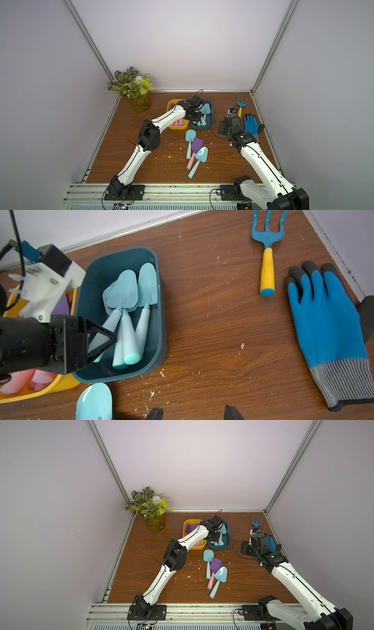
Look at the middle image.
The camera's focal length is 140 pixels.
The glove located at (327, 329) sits 287 millimeters from the gripper's fingertips.
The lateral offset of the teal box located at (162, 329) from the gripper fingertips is 47 millimeters to the left.
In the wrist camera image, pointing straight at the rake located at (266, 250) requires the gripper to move up.
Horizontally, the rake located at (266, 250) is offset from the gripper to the right.
